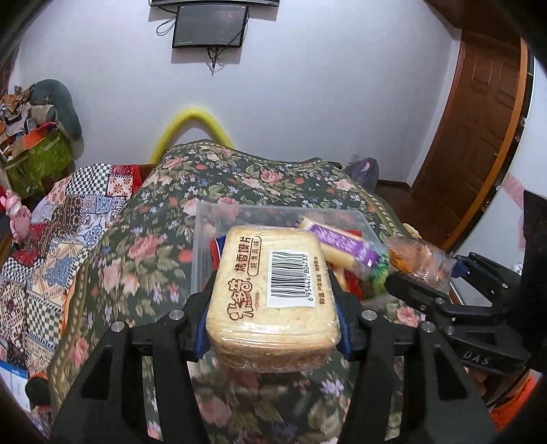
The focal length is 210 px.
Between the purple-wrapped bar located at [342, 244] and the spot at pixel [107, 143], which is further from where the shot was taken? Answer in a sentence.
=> Of the spot at pixel [107, 143] and the purple-wrapped bar located at [342, 244], the more distant from the viewpoint is the spot at pixel [107, 143].
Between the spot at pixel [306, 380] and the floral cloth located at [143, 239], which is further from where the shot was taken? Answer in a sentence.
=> Of the floral cloth located at [143, 239] and the spot at pixel [306, 380], the more distant from the viewpoint is the floral cloth located at [143, 239].
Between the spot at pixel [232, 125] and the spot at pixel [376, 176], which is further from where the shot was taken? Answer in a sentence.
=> Of the spot at pixel [376, 176] and the spot at pixel [232, 125], the more distant from the viewpoint is the spot at pixel [376, 176].
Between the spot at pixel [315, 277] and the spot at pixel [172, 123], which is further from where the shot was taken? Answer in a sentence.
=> Of the spot at pixel [172, 123] and the spot at pixel [315, 277], the more distant from the viewpoint is the spot at pixel [172, 123].
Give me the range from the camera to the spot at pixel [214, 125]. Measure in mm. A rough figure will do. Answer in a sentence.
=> In camera coordinates, the spot at pixel [214, 125] has a depth of 1198 mm.
